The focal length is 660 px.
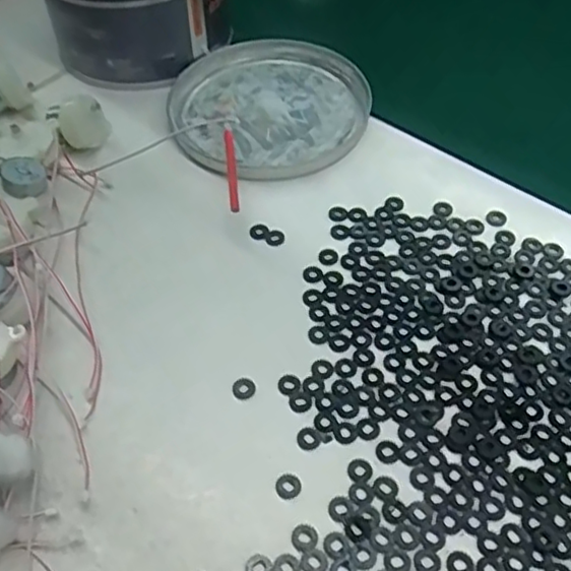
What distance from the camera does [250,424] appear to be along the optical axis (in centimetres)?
29.9

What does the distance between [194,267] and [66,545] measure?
0.154 metres

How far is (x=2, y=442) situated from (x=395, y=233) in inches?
8.88

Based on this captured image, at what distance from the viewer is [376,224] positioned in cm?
37.3

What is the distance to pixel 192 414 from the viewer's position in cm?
30.2

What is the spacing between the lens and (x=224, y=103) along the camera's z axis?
17.43 inches

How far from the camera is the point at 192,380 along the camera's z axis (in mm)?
314

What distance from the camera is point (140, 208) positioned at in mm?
390

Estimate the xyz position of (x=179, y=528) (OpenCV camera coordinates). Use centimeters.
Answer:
(-4.4, 10.1, 27.0)

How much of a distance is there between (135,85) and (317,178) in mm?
151

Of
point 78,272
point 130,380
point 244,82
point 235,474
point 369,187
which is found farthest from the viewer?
point 244,82

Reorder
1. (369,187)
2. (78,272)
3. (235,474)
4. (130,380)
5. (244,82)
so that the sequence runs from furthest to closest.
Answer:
(244,82), (369,187), (78,272), (130,380), (235,474)

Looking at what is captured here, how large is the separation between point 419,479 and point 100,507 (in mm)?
136

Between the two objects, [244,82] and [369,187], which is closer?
[369,187]

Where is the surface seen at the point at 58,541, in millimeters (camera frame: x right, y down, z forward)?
(-93, 104, 265)

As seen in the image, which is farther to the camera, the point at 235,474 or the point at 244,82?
the point at 244,82

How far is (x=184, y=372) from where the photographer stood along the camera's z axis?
0.316 m

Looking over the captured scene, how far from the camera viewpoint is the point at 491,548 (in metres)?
0.264

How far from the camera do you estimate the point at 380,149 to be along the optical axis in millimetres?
403

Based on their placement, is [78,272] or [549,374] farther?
[78,272]

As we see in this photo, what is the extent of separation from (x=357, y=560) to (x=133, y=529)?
92mm

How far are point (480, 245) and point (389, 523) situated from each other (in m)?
0.163

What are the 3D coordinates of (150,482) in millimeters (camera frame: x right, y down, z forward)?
(-58, 85, 282)
